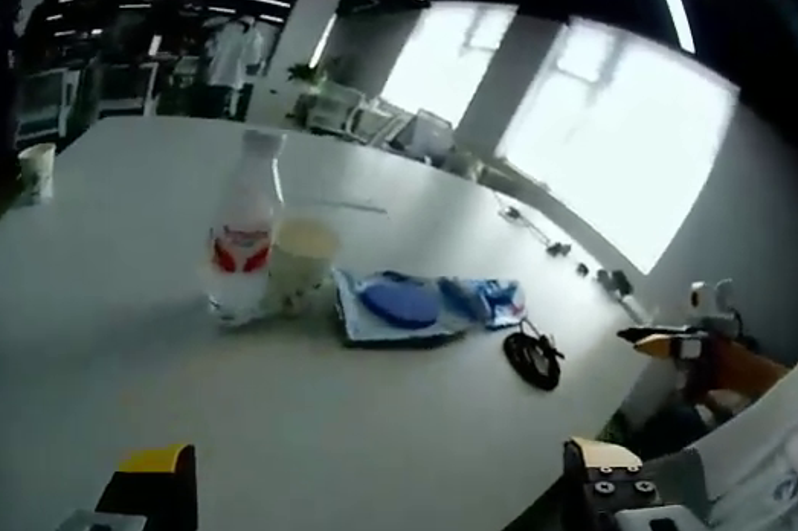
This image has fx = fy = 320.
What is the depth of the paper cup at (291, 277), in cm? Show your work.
Physical size ≈ 9.9 cm
Endpoints: (279, 309), (315, 220)
Apparent size = √((315 - 279)² + (309 - 220)²) = 96 px
Depth = focal length · physical size / apparent size = 320 · 9.9 / 96 = 33.0 cm
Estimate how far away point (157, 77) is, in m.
1.50
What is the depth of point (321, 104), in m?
2.84
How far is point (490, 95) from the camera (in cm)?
259.7
